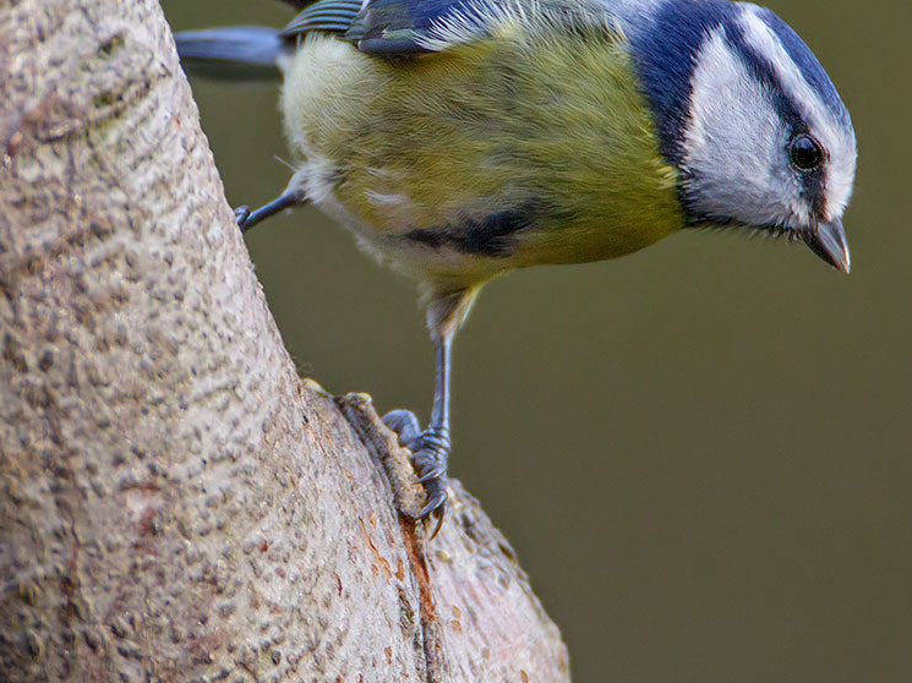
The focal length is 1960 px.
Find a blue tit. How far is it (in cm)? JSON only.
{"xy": [535, 127], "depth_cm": 26.0}
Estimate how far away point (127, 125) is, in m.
0.184
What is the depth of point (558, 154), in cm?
25.8
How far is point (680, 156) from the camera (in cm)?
26.1
